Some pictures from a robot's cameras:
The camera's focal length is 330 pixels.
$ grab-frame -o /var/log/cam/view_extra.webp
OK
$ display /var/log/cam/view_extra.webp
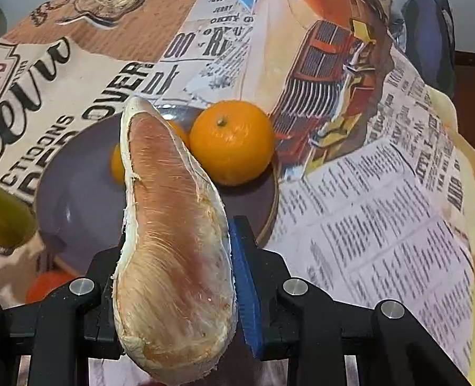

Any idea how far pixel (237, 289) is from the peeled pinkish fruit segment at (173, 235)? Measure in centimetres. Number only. 2.4
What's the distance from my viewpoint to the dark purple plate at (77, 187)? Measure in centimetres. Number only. 25.0
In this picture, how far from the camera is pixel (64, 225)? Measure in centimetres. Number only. 22.5
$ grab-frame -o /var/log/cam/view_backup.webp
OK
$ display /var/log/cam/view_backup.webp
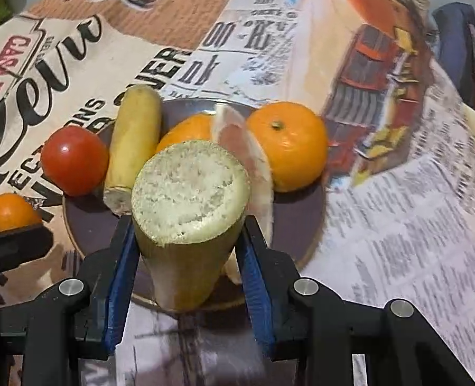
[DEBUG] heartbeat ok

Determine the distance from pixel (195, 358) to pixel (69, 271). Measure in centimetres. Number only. 10.4
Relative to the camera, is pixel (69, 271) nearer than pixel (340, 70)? yep
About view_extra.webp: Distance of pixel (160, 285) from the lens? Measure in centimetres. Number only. 7.7
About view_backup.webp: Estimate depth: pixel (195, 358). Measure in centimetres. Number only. 17.8
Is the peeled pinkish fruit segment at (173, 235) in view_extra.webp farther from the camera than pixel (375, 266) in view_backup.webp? nope
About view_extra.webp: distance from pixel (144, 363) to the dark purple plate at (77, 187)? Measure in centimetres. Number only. 22.0
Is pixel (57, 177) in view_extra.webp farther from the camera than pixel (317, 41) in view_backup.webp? nope
